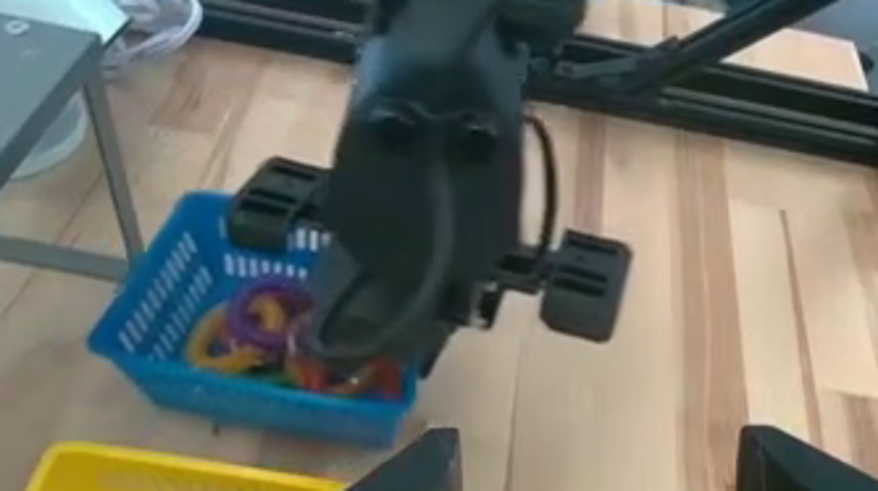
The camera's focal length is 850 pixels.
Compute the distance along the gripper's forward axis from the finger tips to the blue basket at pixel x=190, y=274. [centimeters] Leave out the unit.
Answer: 31.8
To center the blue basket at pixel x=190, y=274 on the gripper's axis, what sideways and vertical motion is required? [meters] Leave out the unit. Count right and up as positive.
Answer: (-0.185, -0.074)
